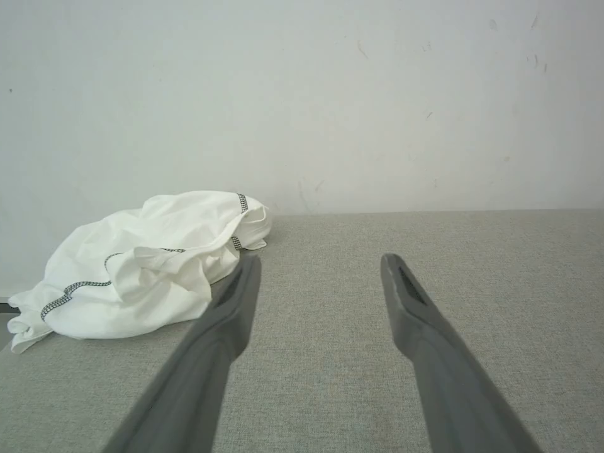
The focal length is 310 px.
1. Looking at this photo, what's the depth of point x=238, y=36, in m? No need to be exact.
around 0.49 m
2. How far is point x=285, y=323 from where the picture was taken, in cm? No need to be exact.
around 29 cm
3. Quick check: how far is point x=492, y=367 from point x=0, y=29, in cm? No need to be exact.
around 85 cm
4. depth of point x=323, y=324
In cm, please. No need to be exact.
around 28 cm
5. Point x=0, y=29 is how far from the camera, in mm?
around 528 mm
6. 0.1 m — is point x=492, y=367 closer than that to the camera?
no
